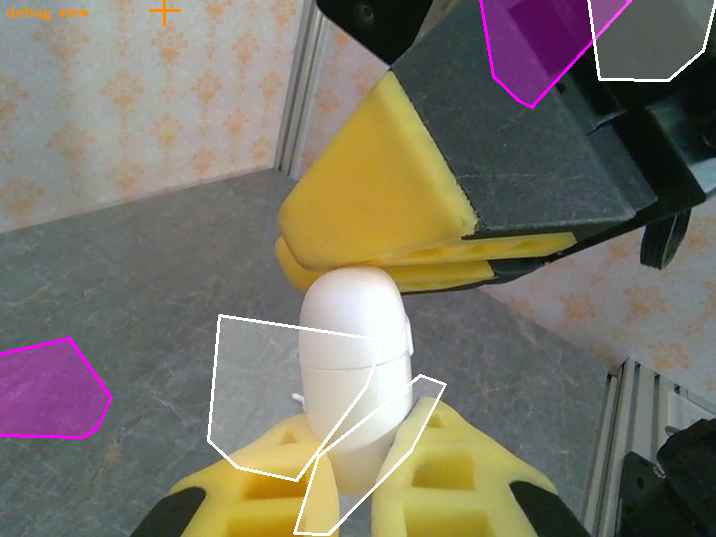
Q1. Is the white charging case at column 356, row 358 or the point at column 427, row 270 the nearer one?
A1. It looks like the white charging case at column 356, row 358 is nearer.

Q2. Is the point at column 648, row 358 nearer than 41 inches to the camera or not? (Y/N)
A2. Y.

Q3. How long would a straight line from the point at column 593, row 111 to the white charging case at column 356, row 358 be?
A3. Close to 2.9 inches.

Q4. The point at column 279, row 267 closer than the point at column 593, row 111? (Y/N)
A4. N.

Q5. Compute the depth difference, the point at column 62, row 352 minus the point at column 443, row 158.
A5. by 13.6 inches

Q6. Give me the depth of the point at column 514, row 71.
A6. Maybe 3.4 inches.

